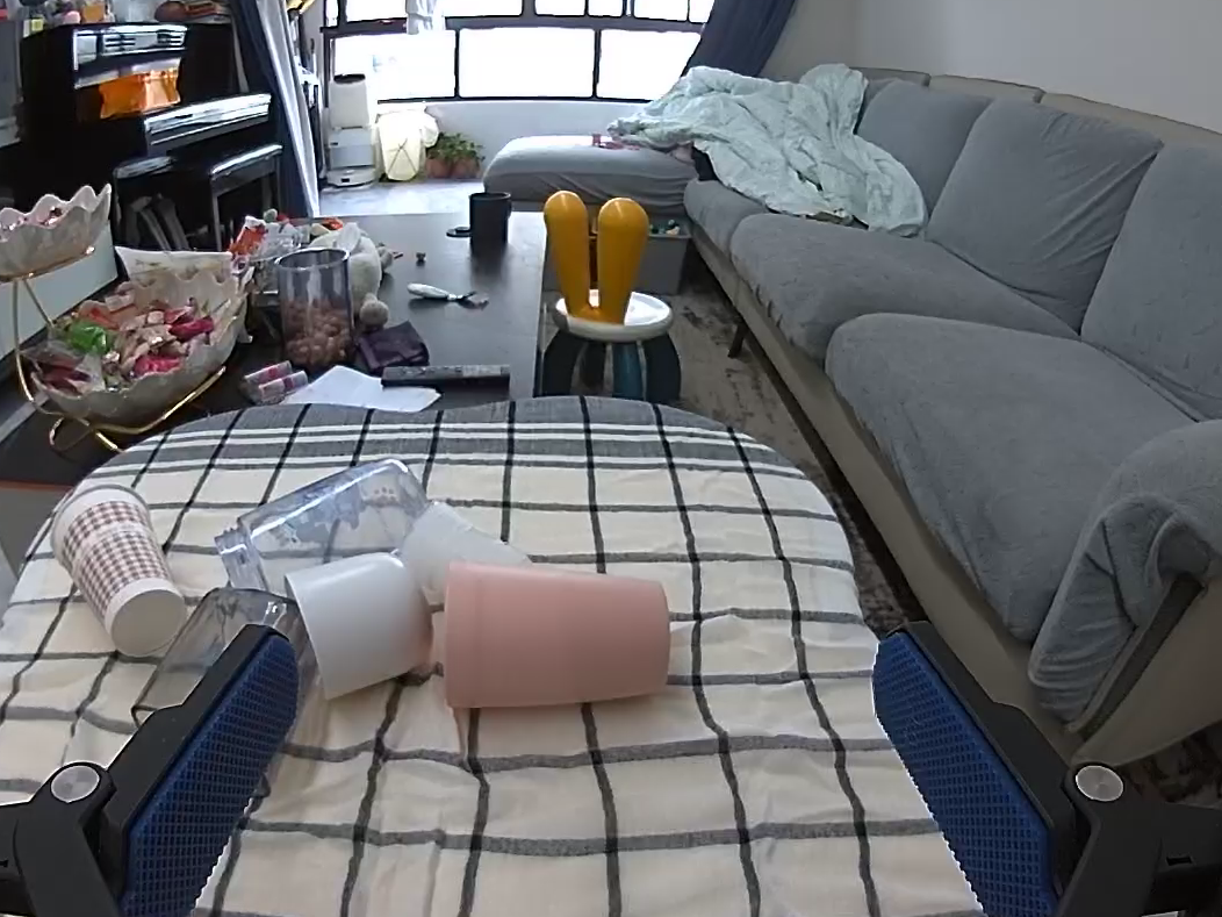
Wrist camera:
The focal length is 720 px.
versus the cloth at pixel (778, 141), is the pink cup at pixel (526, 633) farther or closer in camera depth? closer
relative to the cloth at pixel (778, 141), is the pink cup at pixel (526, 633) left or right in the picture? left
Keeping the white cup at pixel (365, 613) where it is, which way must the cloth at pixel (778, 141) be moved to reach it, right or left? left
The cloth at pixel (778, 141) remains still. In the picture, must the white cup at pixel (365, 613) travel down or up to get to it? up
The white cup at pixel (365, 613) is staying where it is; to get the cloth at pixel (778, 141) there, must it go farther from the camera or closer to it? closer
